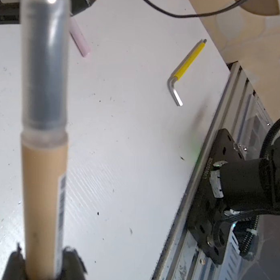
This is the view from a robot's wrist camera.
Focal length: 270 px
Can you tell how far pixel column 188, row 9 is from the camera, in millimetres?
Depth: 555 mm.
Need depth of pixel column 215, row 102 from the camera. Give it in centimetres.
54.3 cm, roughly.
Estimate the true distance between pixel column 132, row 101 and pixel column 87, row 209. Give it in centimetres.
Just about 14.8 cm.
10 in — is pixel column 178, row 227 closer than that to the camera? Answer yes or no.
no
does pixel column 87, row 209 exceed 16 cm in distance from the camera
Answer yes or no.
yes
